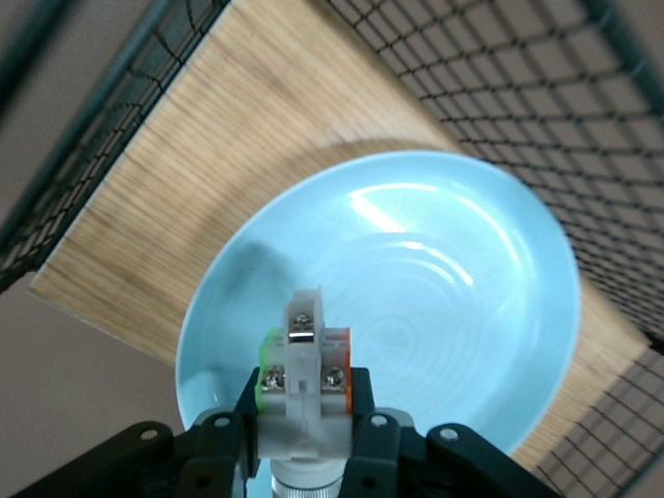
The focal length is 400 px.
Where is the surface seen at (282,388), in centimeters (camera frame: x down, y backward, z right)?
(4.4, -12.9, -1.7)

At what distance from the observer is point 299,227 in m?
0.164

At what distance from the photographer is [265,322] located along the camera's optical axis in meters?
0.174

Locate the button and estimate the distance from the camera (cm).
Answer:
(305, 399), 12.7 cm

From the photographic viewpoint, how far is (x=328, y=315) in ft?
0.604

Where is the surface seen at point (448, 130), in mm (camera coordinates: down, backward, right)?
(-54, -174, 49)

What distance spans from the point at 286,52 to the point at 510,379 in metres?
0.191

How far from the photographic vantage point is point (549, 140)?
150mm

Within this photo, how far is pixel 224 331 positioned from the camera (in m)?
0.167

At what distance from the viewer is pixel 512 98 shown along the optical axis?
13.8 centimetres

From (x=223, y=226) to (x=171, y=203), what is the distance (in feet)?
0.070

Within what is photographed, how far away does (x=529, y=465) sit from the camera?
0.251 metres

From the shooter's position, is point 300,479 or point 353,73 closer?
point 300,479

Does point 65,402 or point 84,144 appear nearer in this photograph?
point 84,144

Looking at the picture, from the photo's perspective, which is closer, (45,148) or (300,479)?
(300,479)

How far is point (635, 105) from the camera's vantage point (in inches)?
4.23

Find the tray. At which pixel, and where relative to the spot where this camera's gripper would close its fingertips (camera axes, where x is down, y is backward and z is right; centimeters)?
(239, 125), offset (-11.1, 1.1, -2.6)

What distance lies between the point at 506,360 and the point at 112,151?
213 millimetres

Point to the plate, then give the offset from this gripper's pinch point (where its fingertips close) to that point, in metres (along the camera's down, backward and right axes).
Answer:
[457, 311], offset (-0.034, -0.033, 0.070)

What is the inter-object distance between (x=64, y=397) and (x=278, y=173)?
300mm
